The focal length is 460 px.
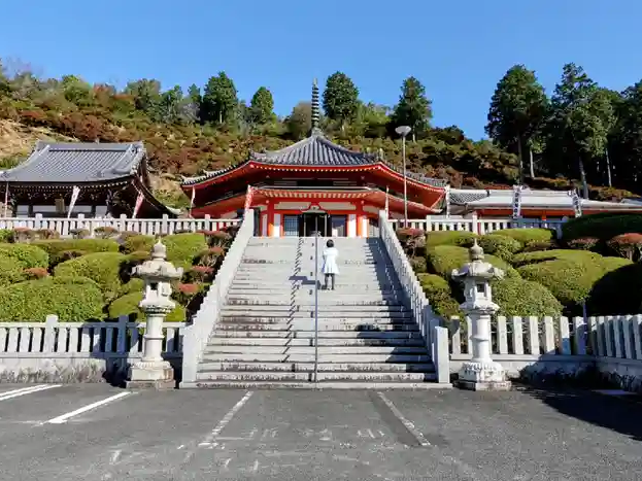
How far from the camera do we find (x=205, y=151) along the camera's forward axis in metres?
64.2

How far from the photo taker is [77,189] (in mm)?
24477

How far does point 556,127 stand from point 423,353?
47388mm

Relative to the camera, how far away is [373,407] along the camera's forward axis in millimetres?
7206

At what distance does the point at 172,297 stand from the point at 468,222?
1145 cm

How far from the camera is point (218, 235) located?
684 inches

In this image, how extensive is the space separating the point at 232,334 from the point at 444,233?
9731 millimetres

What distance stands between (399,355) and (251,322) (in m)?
3.68

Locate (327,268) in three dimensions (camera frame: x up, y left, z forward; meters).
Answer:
(-0.78, -0.17, 13.10)

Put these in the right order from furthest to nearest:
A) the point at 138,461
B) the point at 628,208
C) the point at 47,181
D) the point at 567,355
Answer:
the point at 628,208
the point at 47,181
the point at 567,355
the point at 138,461

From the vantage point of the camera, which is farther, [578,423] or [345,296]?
[345,296]

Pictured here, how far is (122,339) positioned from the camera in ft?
33.2

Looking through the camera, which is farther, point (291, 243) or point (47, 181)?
point (47, 181)

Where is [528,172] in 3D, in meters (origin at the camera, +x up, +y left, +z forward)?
(8.90, -27.10, 61.06)

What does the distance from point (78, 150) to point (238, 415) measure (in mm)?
30631

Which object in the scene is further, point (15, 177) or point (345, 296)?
point (15, 177)

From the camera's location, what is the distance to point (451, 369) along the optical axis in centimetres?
976

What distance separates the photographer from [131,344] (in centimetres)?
1007

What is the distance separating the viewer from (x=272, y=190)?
24324mm

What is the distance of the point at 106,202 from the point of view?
26.6m

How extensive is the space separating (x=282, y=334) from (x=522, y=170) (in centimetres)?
5642

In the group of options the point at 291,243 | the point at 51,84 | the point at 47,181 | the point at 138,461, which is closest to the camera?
the point at 138,461

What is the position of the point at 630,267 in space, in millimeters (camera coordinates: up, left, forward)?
(-765, -8825, 13344)
